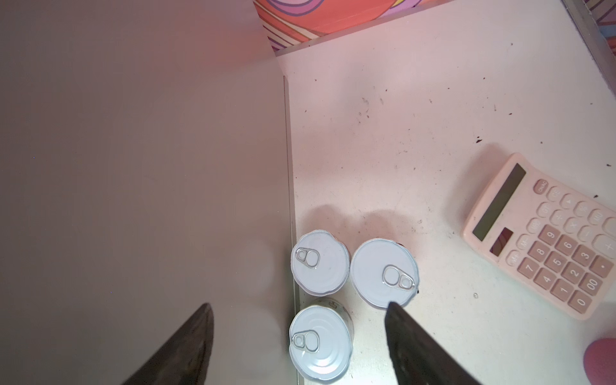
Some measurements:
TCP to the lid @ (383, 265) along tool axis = 127 millimeters
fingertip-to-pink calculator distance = 323 millimeters
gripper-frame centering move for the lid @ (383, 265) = Right: 106 millimeters, down: 98 millimeters
